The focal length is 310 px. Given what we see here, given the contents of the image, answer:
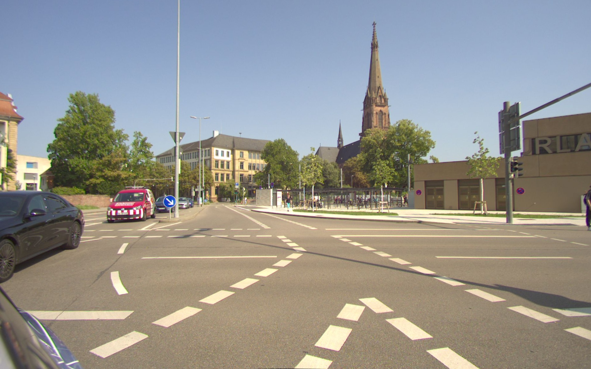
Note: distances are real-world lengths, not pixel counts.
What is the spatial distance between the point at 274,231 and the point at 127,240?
4.82 m

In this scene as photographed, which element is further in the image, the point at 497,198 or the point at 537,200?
the point at 497,198

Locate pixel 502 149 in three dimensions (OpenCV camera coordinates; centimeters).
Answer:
(1164, -181, 1693)

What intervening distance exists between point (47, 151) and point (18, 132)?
25.2 metres

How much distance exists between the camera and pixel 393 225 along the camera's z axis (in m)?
14.2

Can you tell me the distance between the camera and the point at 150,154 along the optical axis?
66194 mm

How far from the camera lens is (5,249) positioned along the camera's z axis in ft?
16.7

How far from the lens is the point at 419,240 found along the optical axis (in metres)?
9.29

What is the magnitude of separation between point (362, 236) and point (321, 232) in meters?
1.64

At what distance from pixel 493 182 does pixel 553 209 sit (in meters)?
4.56

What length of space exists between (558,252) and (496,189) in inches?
918

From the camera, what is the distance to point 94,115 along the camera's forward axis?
6381 centimetres

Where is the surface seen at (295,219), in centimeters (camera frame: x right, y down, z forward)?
(27, 212, 1844)

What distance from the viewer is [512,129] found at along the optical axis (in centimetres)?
1598

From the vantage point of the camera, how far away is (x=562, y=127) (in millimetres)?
24222

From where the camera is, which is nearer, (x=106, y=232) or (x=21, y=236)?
(x=21, y=236)

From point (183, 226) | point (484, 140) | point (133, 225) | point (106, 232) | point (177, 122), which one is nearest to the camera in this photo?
point (106, 232)

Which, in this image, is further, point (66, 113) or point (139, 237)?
point (66, 113)

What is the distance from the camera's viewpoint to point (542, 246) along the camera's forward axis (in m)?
8.08

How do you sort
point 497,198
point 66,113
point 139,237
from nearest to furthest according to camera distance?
point 139,237 < point 497,198 < point 66,113

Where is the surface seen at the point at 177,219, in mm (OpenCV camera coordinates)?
(-5840, 1785, 15763)

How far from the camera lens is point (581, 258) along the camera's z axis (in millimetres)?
6753

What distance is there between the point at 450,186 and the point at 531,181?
6075 mm
